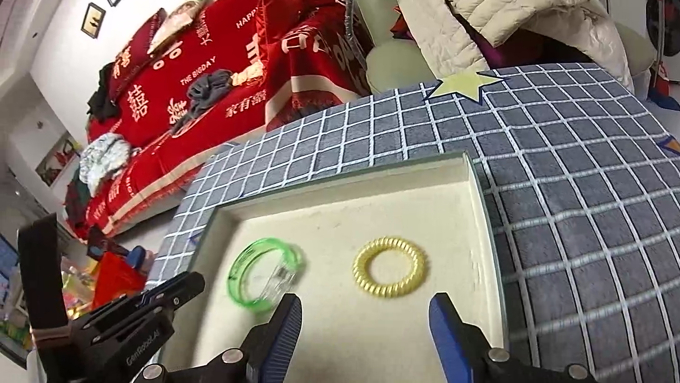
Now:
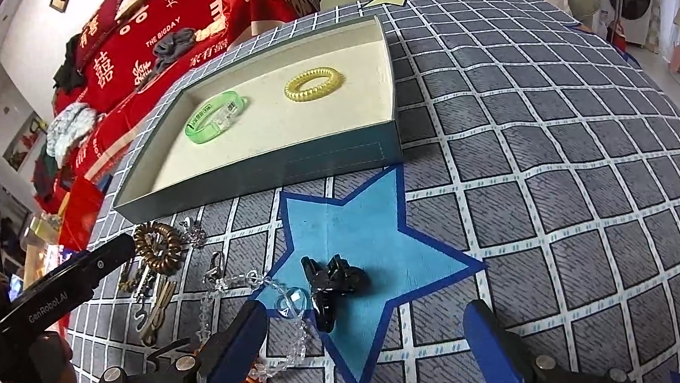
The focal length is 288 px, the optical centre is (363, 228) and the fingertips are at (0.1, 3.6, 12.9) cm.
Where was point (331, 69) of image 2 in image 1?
[411, 244]
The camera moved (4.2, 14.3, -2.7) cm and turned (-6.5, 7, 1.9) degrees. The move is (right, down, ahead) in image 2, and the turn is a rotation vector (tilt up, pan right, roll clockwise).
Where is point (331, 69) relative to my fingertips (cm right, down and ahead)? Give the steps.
Match in image 1: (411, 244)
Lens distortion: too large to triangulate
Estimated depth ≈ 25.0 cm
Right of the camera ≈ -3.2 cm
Down from the camera ≈ -15.6 cm
From the fingertips = (right, down, depth) − fingertips = (-3.2, -15.6, 25.0) − (0.1, 3.6, 12.9) = (-3.3, -19.2, 12.1) cm
Between the fingers? no
